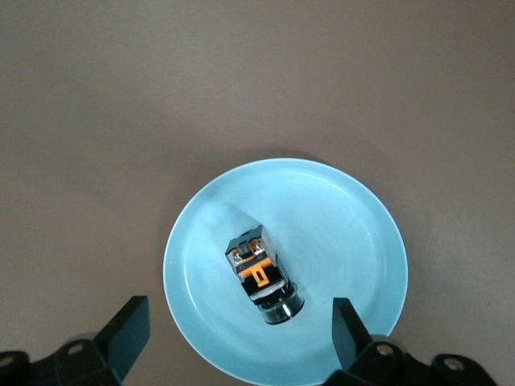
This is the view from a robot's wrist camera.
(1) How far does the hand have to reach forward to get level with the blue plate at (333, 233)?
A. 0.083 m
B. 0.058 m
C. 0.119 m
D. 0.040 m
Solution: A
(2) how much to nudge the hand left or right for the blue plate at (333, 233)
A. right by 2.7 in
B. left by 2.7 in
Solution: A
